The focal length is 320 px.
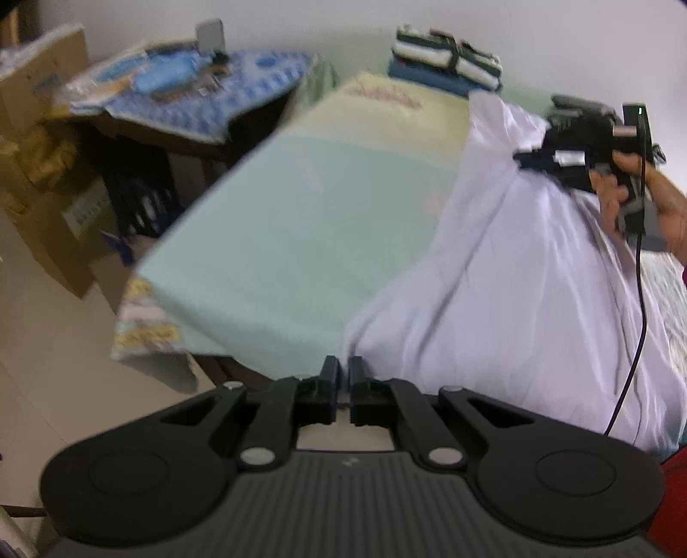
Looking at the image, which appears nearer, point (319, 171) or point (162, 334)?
point (162, 334)

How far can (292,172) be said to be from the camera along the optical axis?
0.30 metres

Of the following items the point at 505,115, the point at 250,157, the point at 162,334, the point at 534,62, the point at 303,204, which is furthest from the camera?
the point at 534,62

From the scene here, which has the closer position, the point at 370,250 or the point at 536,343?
the point at 536,343

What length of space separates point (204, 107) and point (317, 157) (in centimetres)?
29.1

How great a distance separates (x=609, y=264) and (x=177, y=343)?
0.42 m

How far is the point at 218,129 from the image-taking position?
43.4cm

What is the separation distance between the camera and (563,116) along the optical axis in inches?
20.80

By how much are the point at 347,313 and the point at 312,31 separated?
2.863 feet

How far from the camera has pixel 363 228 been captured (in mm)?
258

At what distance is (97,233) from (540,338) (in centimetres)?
148.7

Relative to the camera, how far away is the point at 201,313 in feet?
0.67

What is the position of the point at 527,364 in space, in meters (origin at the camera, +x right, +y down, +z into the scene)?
(0.115, 0.052, 0.185)

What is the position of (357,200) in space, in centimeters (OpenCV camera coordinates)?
(0.3, -7.6, 27.9)

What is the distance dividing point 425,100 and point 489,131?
0.15 m

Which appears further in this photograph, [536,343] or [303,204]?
[303,204]

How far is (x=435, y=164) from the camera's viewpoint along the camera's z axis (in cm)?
34.1

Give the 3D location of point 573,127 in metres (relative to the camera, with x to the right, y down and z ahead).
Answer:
(0.240, -0.172, 0.255)

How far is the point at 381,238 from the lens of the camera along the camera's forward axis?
252 millimetres

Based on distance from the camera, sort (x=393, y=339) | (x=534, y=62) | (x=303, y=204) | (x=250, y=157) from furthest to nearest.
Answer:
1. (x=534, y=62)
2. (x=250, y=157)
3. (x=303, y=204)
4. (x=393, y=339)

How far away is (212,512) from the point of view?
4.2 centimetres

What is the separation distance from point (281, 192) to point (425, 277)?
151 millimetres

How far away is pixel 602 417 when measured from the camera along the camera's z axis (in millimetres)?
159
